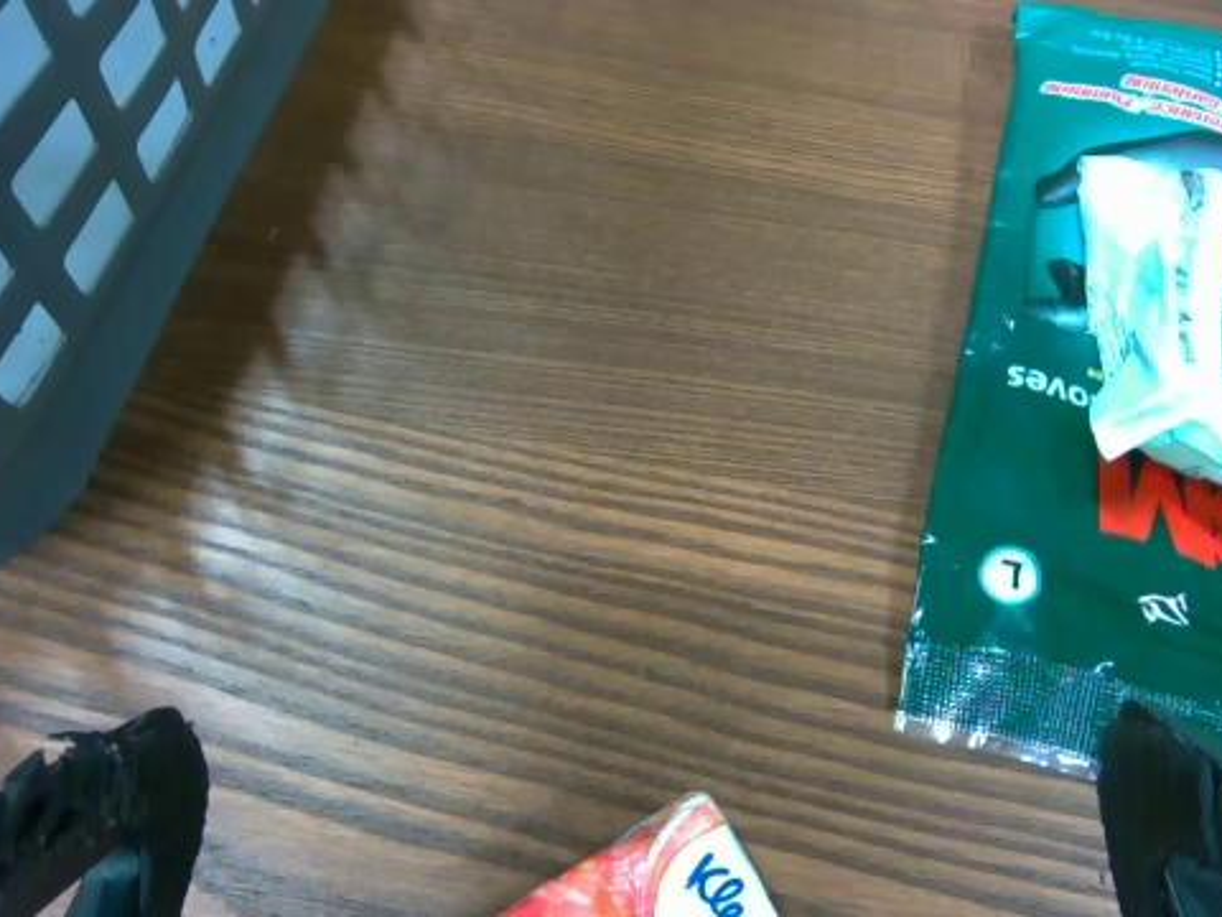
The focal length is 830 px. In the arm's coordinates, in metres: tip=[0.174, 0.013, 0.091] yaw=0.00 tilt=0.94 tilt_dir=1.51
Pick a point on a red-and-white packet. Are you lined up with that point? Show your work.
Red-and-white packet: at (673, 869)
Where the gripper would land, going straight down: (625, 824)
Gap right in the image ~ 0.010 m
Gap up in the image ~ -0.010 m
Image right, in the arm's axes = (cos(yaw), sin(yaw)) = (cos(0.00), sin(0.00)) = (1.000, 0.000)
Image up, in the arm's axes = (-sin(yaw), cos(yaw)) = (0.000, 1.000)
Move = gap right * image right + gap up * image up = 0.010 * (1.000, 0.000) + (-0.010) * (0.000, 1.000) = (0.010, -0.010) m
Target = tip + move = (0.174, 0.013) + (0.010, -0.010) = (0.184, 0.003) m
Distance to move = sqrt(0.010**2 + (-0.010)**2) = 0.014 m
Lined up (within 0.02 m)? 0.014 < 0.02, so yes
